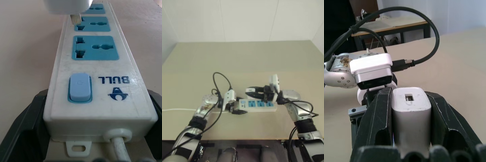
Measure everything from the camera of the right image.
Need depth of the white charger at 411,111 from the camera. Measure in inches. Round it. 3 in
Looking at this photo, what's the depth of the point at 374,68? Measure in inches. Round it. 6 in
Guess how far the point at 358,80 is from the lens. Measure in inches. Round it. 6 in
What is the depth value of the point at 417,61? Measure in inches. Round it. 8 in
